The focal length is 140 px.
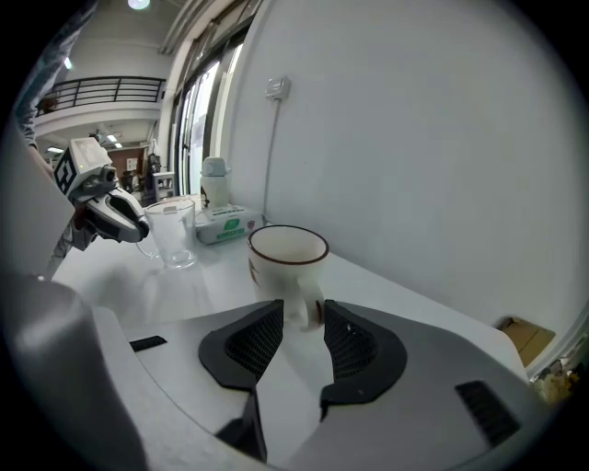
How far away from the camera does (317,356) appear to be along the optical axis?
0.12 metres

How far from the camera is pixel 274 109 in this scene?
1.408ft

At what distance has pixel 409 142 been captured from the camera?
25.3cm

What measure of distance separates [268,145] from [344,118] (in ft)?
1.00

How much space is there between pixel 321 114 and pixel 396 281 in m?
0.56

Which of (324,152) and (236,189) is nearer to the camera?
(324,152)

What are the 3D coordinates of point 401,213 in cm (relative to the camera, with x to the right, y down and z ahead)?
(27.6, -5.3, 31.5)

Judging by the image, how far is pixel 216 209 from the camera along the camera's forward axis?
31.4 cm

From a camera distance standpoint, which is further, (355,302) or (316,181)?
(316,181)

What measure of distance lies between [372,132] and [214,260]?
1.574 feet

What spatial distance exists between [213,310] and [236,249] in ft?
0.46

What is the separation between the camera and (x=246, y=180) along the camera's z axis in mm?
608

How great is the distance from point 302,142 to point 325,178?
5.94 inches

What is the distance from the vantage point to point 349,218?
0.40 metres

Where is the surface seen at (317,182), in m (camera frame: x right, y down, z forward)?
(0.063, -0.164, 0.424)

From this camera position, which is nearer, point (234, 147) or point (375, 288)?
point (375, 288)

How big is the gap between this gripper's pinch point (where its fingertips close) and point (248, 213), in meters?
0.27

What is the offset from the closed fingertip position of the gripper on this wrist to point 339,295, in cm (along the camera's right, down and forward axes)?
(7.6, 4.9, 10.6)

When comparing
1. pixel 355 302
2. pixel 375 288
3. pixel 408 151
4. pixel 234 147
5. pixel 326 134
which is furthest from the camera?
pixel 234 147

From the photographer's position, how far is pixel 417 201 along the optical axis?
28.4 centimetres

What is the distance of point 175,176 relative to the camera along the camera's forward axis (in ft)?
6.87

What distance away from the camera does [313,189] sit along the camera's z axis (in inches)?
17.25

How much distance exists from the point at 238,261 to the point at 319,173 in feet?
1.13

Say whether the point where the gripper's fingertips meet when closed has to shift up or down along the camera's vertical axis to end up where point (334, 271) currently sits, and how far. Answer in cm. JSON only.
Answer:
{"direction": "down", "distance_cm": 2.3}

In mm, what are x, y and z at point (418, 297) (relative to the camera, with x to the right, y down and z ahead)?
(251, 132, 219)

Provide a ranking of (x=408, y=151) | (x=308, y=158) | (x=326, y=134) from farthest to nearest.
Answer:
(x=308, y=158)
(x=326, y=134)
(x=408, y=151)

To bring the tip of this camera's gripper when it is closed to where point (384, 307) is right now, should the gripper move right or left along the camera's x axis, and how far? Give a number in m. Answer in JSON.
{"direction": "right", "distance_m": 0.154}
